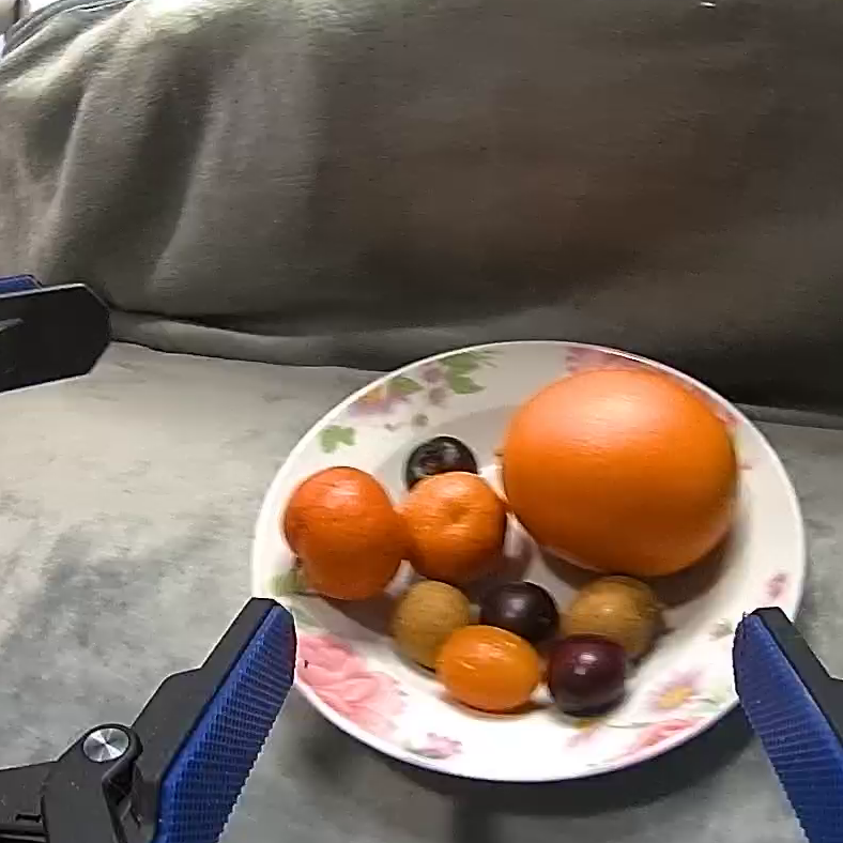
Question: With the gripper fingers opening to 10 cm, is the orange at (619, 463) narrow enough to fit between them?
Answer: yes

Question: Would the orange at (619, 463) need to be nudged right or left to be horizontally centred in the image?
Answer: left

